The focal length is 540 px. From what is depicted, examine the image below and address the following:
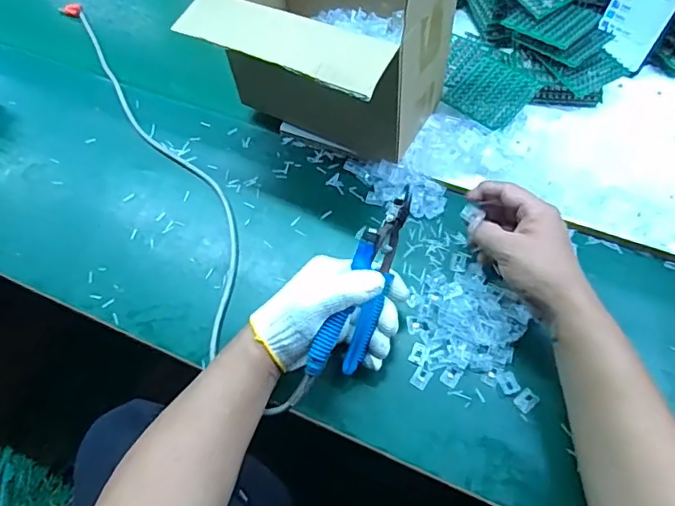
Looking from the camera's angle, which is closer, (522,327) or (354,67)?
(354,67)

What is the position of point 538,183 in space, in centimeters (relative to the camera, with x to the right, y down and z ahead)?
(22.1, -7.7, 59.5)

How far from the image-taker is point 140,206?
649 mm

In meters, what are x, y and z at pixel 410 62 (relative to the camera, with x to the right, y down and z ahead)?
(0.071, -0.187, 0.526)

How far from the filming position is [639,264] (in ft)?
1.877

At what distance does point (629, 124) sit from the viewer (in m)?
0.638

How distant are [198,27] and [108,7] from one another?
16.30 inches

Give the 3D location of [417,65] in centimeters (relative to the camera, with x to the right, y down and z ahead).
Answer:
(8.1, -19.2, 54.8)

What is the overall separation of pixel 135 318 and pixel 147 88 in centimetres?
34.8

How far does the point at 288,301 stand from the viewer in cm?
49.2

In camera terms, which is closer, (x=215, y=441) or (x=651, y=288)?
(x=215, y=441)

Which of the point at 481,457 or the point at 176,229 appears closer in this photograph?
the point at 481,457

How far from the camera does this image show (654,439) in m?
0.403

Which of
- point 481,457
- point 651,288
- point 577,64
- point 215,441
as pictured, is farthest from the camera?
point 577,64

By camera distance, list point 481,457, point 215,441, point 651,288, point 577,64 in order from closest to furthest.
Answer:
point 215,441
point 481,457
point 651,288
point 577,64

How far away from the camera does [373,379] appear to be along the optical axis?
54.3cm

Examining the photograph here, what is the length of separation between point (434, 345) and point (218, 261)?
9.95 inches

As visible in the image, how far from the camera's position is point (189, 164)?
0.670 metres

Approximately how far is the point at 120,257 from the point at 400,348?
0.327 metres

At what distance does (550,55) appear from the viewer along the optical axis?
2.072ft

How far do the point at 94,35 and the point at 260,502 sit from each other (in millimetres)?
689

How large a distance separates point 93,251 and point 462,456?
45.0 cm

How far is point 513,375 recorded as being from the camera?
52.6 centimetres
